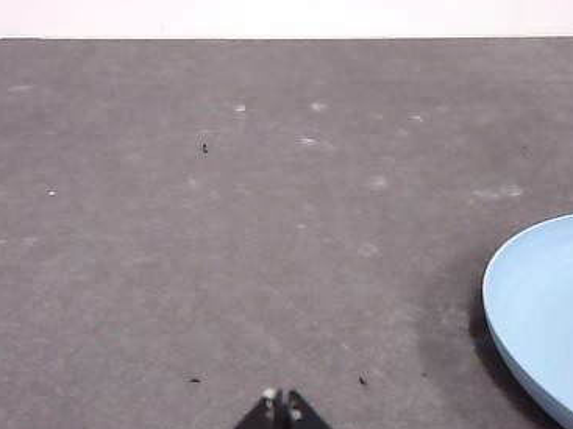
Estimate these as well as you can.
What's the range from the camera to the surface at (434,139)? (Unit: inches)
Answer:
~21.4 inches
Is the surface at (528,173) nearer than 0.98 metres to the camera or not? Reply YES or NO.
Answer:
YES
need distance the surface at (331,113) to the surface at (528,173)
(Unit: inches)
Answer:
~6.6 inches
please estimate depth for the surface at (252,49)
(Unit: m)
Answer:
~0.735 metres
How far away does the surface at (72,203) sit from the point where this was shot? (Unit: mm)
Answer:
~439 millimetres
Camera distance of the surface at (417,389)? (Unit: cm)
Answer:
~30.1 centimetres
